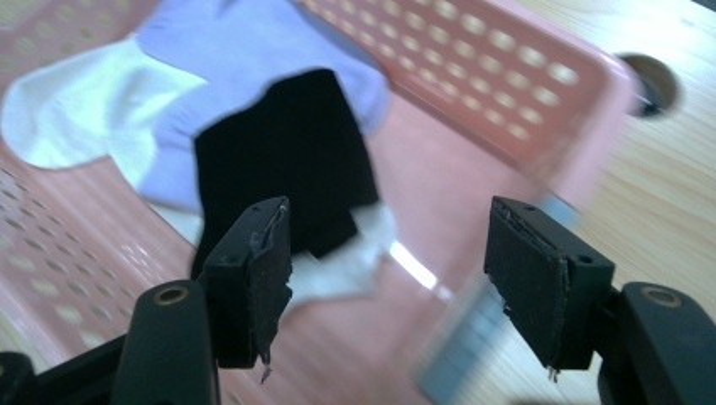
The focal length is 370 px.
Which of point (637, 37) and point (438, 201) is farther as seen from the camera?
point (637, 37)

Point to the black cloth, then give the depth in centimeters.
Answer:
(281,161), 18.7 centimeters

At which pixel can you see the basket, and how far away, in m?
[509, 76], 0.176 m

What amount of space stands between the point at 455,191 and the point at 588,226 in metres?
0.077

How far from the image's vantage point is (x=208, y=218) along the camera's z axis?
0.193 m

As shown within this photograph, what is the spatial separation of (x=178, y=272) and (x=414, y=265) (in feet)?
0.428

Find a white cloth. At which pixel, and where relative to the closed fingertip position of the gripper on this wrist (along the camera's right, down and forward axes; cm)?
(75, 110), offset (-18.8, -6.5, 11.8)

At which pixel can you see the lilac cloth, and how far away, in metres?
(245, 51), 0.238 metres

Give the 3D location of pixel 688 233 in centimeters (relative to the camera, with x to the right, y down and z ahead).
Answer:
(18.3, 1.8, 20.1)

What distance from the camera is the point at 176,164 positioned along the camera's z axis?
0.204 m

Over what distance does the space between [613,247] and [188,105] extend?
0.842 feet

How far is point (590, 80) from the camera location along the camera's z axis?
149 millimetres

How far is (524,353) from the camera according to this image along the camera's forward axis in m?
0.187

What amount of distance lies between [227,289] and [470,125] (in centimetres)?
18.8

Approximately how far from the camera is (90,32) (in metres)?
0.235

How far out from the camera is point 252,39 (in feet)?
0.788

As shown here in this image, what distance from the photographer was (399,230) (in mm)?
205

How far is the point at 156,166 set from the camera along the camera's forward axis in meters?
0.205

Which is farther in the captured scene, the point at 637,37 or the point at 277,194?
the point at 637,37

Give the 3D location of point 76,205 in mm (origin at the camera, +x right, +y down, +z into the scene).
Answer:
(-167, 2, 217)
